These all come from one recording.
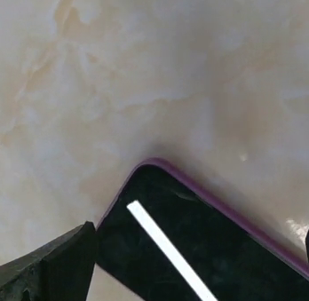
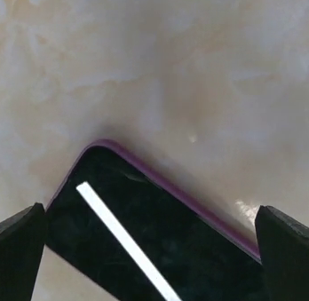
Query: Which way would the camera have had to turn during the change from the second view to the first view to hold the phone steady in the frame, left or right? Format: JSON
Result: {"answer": "right"}
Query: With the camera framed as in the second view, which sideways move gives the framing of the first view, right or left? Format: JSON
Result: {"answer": "left"}
